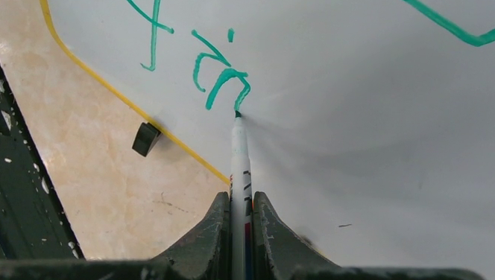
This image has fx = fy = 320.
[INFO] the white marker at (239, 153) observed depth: 0.15 m
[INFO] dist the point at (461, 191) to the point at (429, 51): 0.07 m
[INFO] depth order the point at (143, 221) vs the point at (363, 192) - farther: The point at (143, 221)
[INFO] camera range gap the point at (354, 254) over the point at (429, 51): 0.12 m
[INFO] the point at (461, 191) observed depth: 0.14 m
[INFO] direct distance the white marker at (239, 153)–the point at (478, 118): 0.10 m
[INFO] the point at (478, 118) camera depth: 0.11 m
